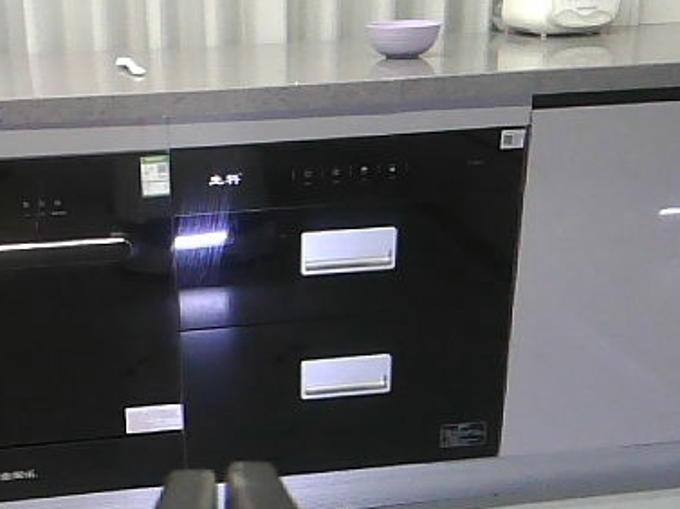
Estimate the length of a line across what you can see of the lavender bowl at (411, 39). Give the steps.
Physical span ≈ 11.2 cm
Edge pixels: (370, 39), (435, 39)
Span in pixels = 435 - 370 = 65 px
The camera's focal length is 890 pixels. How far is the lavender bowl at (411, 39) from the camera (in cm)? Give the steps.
Distance = focal length · physical span / span in pixels = 890 · 11.2 / 65 = 153.4 cm
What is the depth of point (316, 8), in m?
1.953
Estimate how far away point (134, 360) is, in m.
1.512
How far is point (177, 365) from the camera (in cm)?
152.9
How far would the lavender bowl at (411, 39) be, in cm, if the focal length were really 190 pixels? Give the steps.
Distance = focal length · physical span / span in pixels = 190 · 11.2 / 65 = 32.7 cm
